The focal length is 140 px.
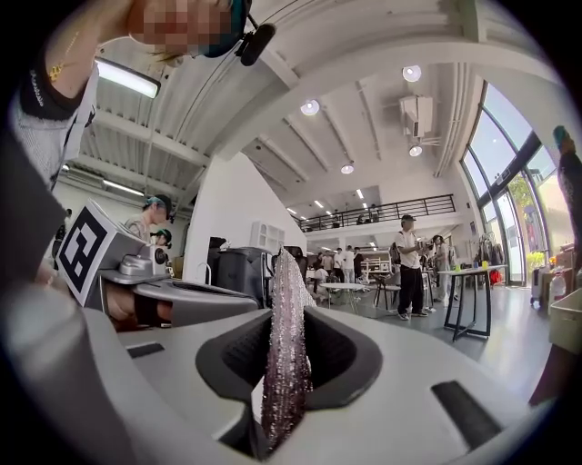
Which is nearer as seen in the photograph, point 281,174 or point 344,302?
point 344,302

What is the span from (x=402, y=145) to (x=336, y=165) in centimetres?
314.8

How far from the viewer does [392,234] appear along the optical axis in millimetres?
5038

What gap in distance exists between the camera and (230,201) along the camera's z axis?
2.595 metres

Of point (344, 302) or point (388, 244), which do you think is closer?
point (344, 302)

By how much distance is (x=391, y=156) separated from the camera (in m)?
4.937

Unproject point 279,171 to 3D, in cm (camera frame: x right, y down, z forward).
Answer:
(-65.8, -312.3, 631.4)

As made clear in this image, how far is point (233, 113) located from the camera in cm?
124.7

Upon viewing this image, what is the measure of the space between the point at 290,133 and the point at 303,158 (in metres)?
1.430

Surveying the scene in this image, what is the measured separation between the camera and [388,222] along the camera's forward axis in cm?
498.0

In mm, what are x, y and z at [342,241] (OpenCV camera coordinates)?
(2196, 283, 5882)

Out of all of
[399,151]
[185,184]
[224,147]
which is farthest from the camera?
[399,151]

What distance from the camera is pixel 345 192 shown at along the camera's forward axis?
248.17 inches

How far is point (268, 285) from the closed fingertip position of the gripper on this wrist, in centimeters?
151.2

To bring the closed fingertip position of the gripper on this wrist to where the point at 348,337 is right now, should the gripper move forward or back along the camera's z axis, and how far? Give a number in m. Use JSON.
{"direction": "back", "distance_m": 0.050}

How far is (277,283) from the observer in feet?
0.315

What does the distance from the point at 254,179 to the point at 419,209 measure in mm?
6212

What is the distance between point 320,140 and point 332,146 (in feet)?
2.066

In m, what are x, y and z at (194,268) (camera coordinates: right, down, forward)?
(-1.130, 0.384, 1.340)

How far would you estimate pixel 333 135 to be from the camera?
460.4 centimetres

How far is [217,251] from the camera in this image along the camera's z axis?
156.5cm

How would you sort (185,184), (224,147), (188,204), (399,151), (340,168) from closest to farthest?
(224,147)
(185,184)
(188,204)
(399,151)
(340,168)

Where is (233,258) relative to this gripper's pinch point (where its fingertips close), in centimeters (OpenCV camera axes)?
(-68.2, 22.0, 138.3)

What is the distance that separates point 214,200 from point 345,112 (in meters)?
5.112

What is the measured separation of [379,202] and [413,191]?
5.181 ft

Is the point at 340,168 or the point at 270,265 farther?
the point at 340,168

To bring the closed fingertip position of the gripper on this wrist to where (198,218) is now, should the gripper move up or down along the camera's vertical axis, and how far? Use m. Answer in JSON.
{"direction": "up", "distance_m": 0.249}
